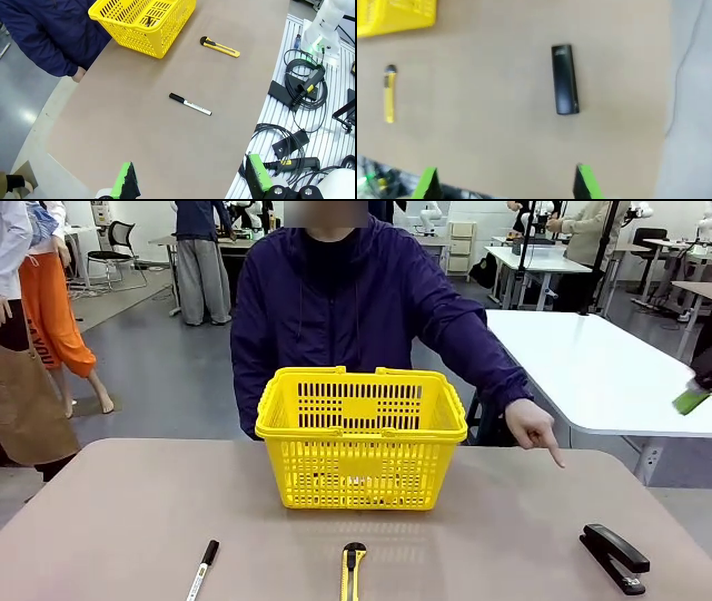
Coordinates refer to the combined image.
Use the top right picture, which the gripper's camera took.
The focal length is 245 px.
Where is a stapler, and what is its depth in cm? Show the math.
Position in the image: (564, 80)
Opposite edges: (561, 44), (568, 115)
Apparent span = √((568 - 561)² + (115 - 44)²) = 71 px
Physical span ≈ 11.0 cm
Distance = focal length × physical span / apparent span = 245 × 11.0 / 71 = 38.0 cm
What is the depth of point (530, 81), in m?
0.43
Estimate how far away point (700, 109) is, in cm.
101.4
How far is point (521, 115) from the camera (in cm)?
44.7
